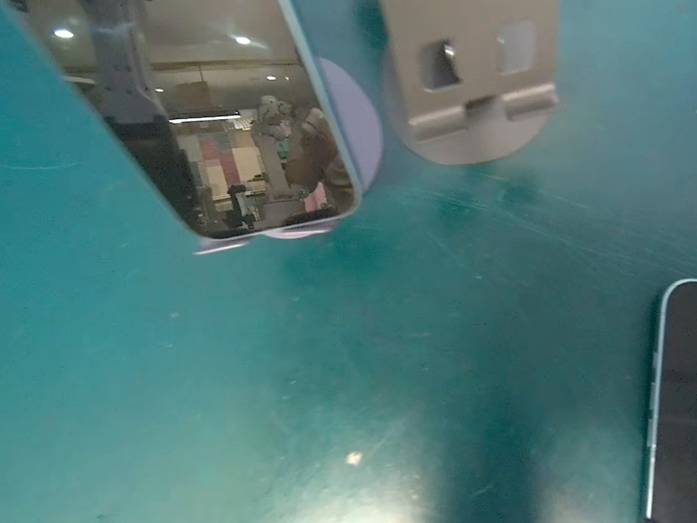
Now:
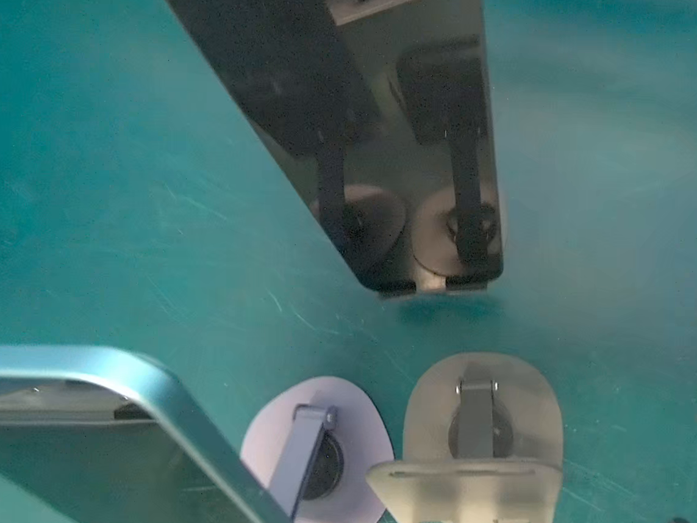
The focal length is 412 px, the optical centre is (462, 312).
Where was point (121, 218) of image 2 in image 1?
out of view
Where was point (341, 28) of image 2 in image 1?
out of view
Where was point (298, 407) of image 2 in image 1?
hidden
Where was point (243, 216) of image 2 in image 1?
out of view
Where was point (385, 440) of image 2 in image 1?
[365, 101]
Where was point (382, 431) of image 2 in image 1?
[361, 93]
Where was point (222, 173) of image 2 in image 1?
out of view
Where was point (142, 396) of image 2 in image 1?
moved
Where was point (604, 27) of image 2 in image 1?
out of view
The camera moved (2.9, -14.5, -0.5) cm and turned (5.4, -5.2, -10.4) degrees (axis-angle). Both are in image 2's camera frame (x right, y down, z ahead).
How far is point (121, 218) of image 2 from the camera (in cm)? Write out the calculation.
In image 1: out of view, so can't triangulate
Depth ≈ 26.9 cm
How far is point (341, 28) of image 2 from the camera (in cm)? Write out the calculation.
In image 1: out of view, so can't triangulate
Depth ≈ 9.9 cm
